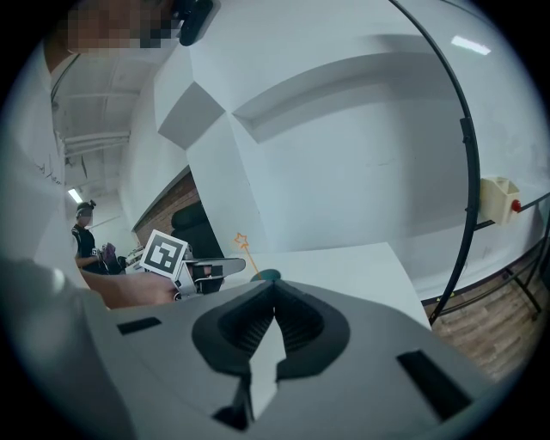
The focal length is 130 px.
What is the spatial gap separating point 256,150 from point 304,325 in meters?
0.73

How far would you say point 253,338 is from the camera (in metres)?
0.07

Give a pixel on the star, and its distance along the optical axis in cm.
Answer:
(241, 241), 69.6 cm

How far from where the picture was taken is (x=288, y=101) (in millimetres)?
511

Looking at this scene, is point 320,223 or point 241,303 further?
point 320,223

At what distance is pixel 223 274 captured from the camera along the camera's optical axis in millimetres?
234

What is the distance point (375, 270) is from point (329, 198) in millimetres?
389

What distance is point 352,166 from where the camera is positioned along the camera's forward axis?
20.18 inches

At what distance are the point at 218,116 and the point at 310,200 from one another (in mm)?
617

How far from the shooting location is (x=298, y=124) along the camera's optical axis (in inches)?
21.24

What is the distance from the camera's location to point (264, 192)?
646 millimetres

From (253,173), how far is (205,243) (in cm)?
64.0

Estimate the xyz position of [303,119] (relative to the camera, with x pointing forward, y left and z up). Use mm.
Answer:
(522, -135, 470)

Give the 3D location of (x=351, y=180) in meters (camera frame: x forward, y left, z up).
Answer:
(0.536, -0.353, 0.175)

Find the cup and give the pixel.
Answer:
[266, 278]

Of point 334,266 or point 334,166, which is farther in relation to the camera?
point 334,166

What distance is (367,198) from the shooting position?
1.740ft

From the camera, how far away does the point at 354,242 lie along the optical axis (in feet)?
2.05

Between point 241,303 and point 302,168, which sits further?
point 302,168
